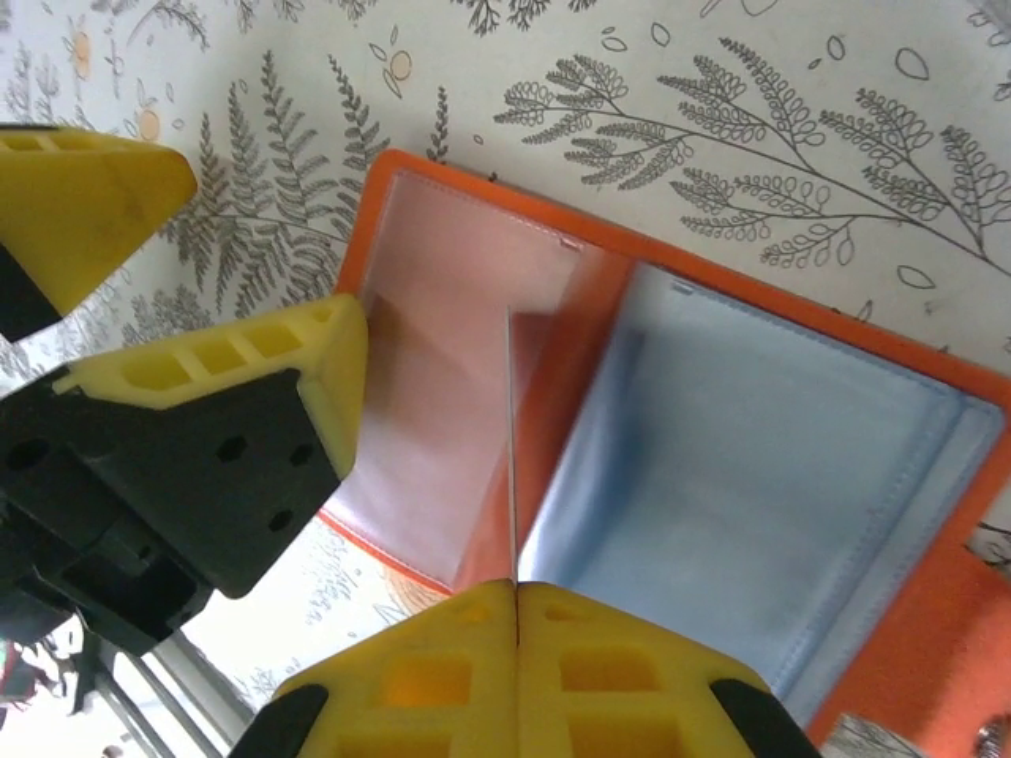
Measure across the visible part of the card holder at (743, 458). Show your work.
Physical size ≈ 6.8 cm
Edge pixels: (575, 431), (909, 569)
Apparent size = √((909 - 575)² + (569 - 431)²) = 361 px
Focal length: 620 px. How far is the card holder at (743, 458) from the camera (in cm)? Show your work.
Depth = focal length × physical size / apparent size = 620 × 6.8 / 361 = 11.7 cm
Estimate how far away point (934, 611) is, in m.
0.112
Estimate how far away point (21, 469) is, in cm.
9.3
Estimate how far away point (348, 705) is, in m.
0.060
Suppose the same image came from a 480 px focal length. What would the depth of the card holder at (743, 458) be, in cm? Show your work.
Depth = focal length × physical size / apparent size = 480 × 6.8 / 361 = 9.0 cm
